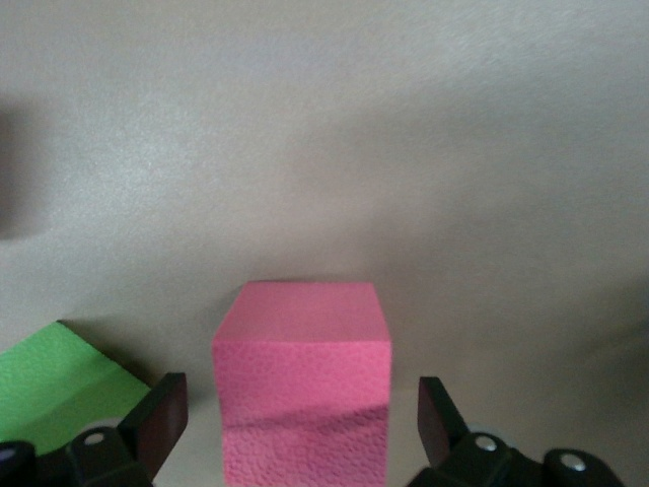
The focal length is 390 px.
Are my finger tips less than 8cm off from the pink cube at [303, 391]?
Yes.
